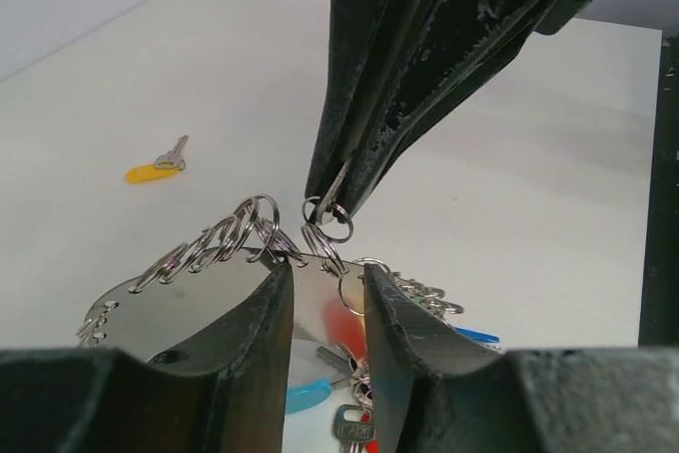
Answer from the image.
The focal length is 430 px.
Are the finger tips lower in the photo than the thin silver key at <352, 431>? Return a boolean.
False
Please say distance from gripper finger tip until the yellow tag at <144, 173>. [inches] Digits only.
11.8
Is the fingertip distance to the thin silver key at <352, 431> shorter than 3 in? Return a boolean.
False
